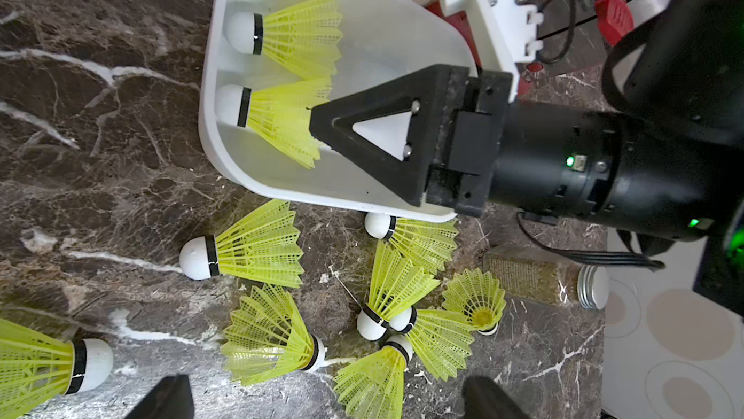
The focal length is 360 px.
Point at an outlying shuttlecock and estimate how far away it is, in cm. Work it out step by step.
Location: (296, 34)
Endpoints: (244, 53), (341, 32)
Span in pixels = sqrt((341 - 244)^2 + (53 - 32)^2) = 99 px
True span ≈ 7.1 cm
Distance from the camera = focal length * true span / span in pixels = 360 * 7.1 / 99 = 25.8 cm
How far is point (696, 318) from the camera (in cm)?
59.1
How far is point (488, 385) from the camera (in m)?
0.087
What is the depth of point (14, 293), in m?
0.202
